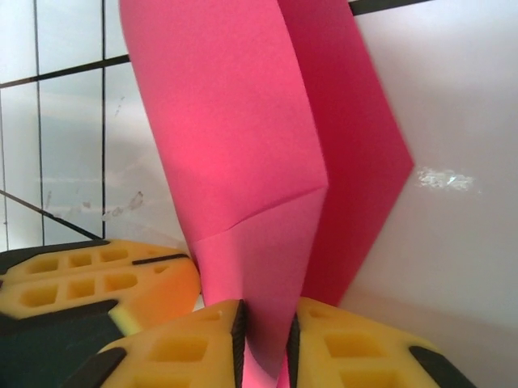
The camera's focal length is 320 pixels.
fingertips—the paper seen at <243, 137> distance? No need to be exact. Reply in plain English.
6 centimeters away.

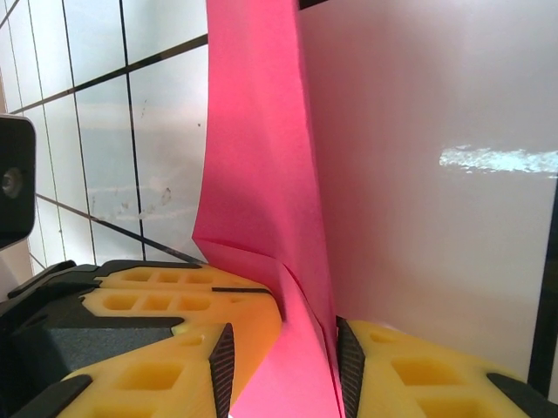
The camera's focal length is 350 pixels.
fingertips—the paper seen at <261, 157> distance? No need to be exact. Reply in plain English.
6 centimeters away.

